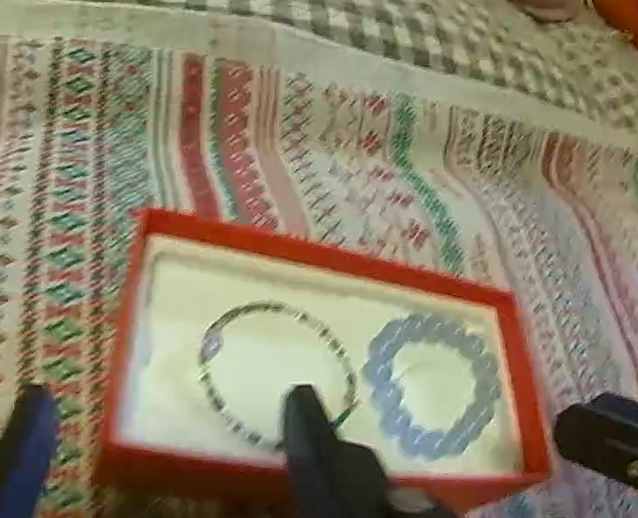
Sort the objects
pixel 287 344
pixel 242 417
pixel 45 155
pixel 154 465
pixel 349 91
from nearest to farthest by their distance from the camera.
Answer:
pixel 154 465, pixel 242 417, pixel 287 344, pixel 45 155, pixel 349 91

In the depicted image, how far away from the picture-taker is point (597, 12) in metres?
0.791

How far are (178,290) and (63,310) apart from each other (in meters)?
0.055

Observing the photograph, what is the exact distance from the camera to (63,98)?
0.270 m

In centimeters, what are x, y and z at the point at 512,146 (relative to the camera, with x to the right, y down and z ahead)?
(16.1, -8.8, 41.7)

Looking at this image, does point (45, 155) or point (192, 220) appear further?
point (45, 155)

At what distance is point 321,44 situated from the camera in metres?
0.345

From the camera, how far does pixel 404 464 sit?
193mm

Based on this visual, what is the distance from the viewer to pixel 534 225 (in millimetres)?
370

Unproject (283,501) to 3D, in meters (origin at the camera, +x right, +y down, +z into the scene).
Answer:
(-0.009, 0.089, 0.187)

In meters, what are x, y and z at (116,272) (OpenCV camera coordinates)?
(-0.089, 0.006, 0.228)

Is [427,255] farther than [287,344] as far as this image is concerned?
Yes

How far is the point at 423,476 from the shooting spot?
17.4cm

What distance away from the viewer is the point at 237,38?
0.314 metres

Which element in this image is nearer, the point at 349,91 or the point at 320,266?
the point at 320,266

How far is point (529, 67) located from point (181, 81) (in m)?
0.351

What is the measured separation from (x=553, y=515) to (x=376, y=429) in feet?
0.460

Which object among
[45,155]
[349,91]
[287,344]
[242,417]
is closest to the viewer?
[242,417]

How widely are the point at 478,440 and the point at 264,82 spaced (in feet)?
0.767

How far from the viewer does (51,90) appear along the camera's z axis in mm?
264

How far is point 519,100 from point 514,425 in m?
0.307

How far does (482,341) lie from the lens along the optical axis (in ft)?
0.800

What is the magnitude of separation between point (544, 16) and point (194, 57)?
1.967 feet
